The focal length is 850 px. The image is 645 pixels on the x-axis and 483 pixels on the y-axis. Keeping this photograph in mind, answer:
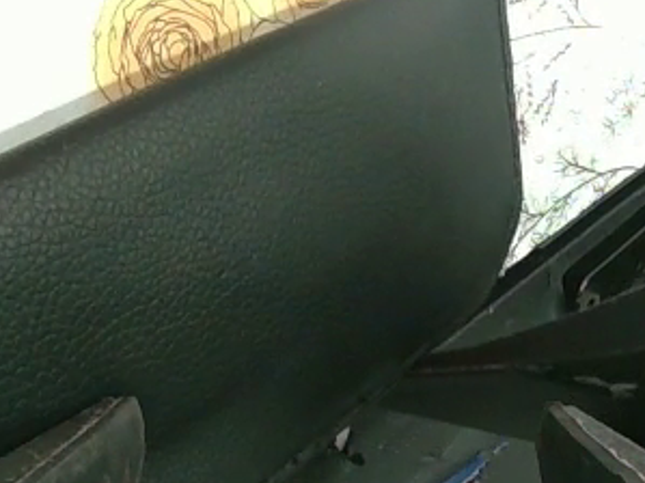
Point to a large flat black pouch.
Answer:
(171,272)

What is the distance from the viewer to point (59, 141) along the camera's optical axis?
0.140m

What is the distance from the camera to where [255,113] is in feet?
0.544

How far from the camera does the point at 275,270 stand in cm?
17.2

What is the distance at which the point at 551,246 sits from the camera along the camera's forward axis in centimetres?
31.5

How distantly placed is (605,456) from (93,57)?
0.377 feet

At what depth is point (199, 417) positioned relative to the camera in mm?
165

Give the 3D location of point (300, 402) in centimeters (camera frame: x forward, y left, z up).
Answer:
(19.1, 0.5, -3.7)

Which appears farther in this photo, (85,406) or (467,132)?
(467,132)

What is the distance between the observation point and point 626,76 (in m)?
0.322

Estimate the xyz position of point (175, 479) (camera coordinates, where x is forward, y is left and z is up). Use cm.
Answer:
(16.8, 2.9, -4.8)

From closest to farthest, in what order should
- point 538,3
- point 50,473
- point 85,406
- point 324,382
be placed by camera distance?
point 50,473 < point 85,406 < point 324,382 < point 538,3

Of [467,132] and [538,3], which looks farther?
[538,3]

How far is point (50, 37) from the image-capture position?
0.156 meters

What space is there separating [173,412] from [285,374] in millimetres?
30

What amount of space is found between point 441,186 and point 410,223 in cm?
1.4

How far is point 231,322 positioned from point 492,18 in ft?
0.357

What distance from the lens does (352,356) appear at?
0.654 feet
